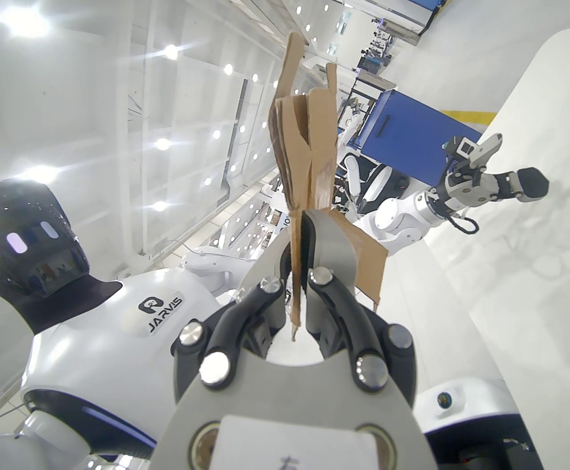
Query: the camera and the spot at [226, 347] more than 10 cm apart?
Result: No
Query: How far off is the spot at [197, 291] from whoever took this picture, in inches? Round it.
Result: The depth is 16 in.
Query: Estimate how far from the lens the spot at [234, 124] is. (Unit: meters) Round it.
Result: 5.70 m from the camera.
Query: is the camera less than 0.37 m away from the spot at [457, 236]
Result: No
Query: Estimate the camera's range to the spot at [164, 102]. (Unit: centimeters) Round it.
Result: The depth is 409 cm.
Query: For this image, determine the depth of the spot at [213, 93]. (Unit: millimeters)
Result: Approximately 4732 mm.
